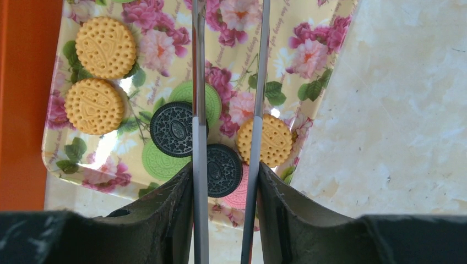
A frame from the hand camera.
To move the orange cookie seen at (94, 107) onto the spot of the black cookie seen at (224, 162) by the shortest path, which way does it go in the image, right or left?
right

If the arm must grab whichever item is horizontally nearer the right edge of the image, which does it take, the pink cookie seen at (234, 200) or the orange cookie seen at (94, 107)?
the pink cookie

